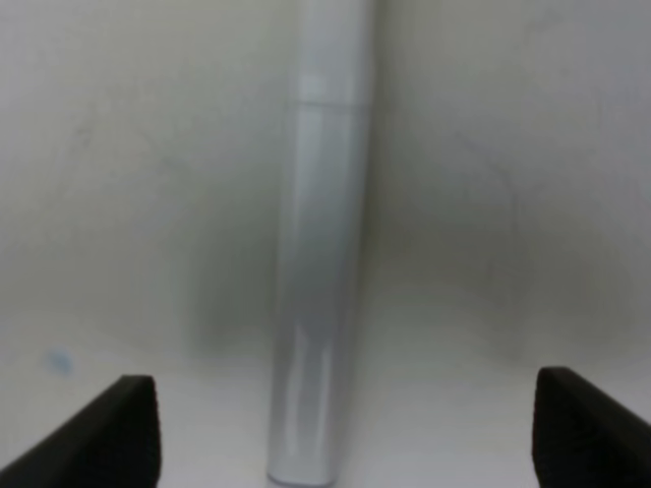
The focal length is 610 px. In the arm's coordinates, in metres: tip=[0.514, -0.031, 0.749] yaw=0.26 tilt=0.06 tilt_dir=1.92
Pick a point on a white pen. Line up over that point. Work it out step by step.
White pen: pixel (319, 254)
Spot straight below the gripper: (345, 350)
Gap right in the image ≈ -0.005 m
Gap up in the image ≈ 0.023 m
Image right, in the arm's axes = (cos(yaw), sin(yaw)) = (cos(0.26), sin(0.26)) = (0.966, 0.257)
Image up, in the arm's axes = (-sin(yaw), cos(yaw)) = (-0.257, 0.966)
Move = gap right * image right + gap up * image up = -0.005 * (0.966, 0.257) + 0.023 * (-0.257, 0.966) = (-0.011, 0.021) m
Target = tip + move = (0.514, -0.031) + (-0.011, 0.021) = (0.503, -0.010) m
Length of the move = sqrt((-0.011)^2 + 0.021^2) = 0.024 m
Lined up before moving (within 0.02 m)? 0.024 >= 0.02, so no
